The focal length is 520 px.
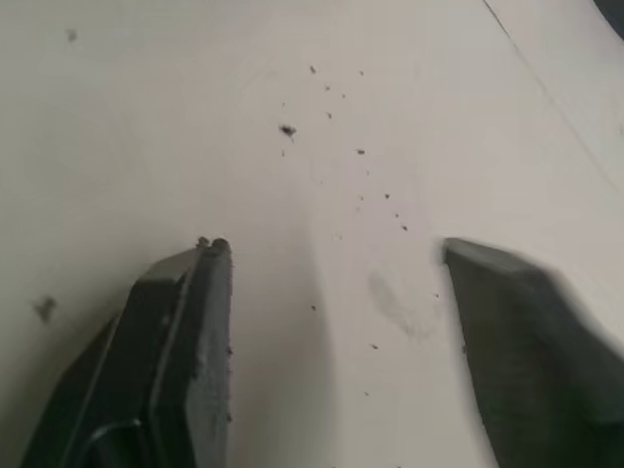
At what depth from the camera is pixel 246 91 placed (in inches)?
5.30

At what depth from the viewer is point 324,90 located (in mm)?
156

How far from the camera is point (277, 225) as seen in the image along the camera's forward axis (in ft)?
0.402

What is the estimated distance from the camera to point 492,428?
0.272ft

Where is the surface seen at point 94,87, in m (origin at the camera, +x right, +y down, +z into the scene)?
(-0.045, -0.030, 0.105)

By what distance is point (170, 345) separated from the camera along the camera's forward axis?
63 millimetres

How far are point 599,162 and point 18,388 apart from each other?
305 millimetres

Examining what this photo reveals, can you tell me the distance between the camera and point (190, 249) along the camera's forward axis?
0.102 metres

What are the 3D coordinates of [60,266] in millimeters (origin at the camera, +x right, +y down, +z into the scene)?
(-43, 6, 87)

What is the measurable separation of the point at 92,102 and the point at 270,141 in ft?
0.148

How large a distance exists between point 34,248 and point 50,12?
5.2cm

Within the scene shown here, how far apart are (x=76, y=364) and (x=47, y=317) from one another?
0.022 metres

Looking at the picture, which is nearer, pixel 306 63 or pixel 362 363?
pixel 362 363

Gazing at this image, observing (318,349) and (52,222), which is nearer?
(52,222)

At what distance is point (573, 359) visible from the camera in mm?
65

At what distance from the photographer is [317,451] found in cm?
10.7

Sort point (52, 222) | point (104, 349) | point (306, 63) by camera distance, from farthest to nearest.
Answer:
point (306, 63) → point (52, 222) → point (104, 349)

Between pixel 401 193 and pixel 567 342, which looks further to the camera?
pixel 401 193

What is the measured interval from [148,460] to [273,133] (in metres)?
0.094

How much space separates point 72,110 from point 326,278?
0.067 metres

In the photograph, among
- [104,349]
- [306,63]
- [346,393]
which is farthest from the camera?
[306,63]

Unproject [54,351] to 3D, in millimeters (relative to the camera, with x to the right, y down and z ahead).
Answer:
(-41, 19, 80)

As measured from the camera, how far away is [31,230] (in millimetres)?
88
